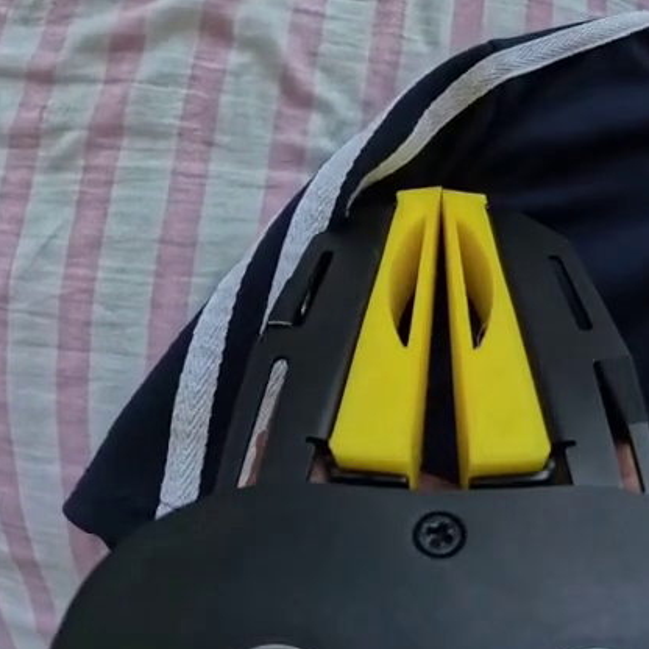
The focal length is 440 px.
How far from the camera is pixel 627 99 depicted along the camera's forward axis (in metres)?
0.138

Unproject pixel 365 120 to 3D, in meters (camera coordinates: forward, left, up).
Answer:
(0.141, -0.013, 0.070)

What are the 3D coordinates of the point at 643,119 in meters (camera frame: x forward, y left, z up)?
(0.139, -0.136, 0.082)

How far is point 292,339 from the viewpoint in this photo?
0.087 m

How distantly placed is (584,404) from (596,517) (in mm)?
22

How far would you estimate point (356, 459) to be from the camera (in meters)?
0.071

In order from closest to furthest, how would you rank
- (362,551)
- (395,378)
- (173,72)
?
(362,551) < (395,378) < (173,72)

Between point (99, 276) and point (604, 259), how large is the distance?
19.0cm

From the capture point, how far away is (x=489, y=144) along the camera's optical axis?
141mm

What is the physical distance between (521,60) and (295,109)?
0.276ft

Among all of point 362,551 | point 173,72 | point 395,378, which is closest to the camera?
point 362,551

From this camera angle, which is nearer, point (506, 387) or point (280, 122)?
point (506, 387)

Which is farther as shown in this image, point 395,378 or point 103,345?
point 103,345

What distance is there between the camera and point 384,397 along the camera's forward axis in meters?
0.076

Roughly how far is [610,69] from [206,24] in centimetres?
16.7

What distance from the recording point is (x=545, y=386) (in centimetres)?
7.0

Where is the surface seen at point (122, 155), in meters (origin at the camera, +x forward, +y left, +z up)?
(0.135, 0.070, 0.052)

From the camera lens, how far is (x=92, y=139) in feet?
0.436

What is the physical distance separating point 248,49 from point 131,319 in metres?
0.100

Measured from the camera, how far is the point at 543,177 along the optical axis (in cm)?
14.8

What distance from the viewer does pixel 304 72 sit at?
13.5cm

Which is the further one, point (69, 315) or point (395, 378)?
point (69, 315)

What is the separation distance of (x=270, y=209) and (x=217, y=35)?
6.5 cm
